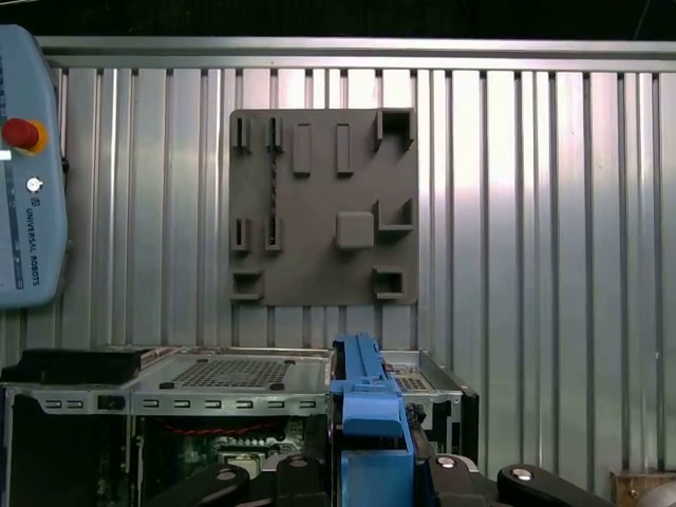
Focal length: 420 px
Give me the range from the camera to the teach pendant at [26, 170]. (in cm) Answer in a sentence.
It's about 42.5 cm away.
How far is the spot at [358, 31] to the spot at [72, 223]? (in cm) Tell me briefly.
Around 111.6 cm, point to point.
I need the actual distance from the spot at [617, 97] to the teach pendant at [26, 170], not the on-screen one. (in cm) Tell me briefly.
64.8 cm or so.
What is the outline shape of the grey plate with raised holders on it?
It is roughly square with slightly rounded corners.
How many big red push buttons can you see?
One
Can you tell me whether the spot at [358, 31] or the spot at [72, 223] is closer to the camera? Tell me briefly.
The spot at [72, 223], it seems.
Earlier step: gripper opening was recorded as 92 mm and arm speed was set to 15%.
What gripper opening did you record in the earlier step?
92 mm
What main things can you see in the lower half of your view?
Open computer case, blue plastic part, black gripper fingers
